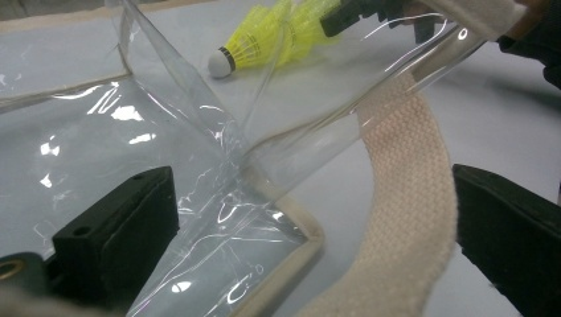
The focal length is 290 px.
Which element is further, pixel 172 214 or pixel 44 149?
pixel 44 149

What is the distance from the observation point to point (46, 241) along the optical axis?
14.8cm

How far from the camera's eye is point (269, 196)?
0.616 feet

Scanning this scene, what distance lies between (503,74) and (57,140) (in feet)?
1.695

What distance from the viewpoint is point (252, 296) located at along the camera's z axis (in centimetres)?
13.2

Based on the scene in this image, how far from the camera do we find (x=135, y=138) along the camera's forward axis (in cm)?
21.2

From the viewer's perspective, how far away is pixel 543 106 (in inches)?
13.37

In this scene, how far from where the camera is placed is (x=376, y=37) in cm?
43.0

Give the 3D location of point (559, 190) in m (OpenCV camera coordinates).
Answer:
(0.228, 0.027, 0.232)

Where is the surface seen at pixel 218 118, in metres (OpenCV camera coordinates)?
(-0.051, -0.034, 0.243)

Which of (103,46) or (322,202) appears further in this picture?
(103,46)

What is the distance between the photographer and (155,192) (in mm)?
76

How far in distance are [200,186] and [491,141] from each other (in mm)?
268

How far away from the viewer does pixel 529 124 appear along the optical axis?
30.5 centimetres

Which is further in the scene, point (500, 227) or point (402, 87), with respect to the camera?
point (402, 87)

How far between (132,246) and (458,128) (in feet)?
0.991

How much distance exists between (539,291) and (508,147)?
0.260 m

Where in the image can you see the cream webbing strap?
(402, 198)
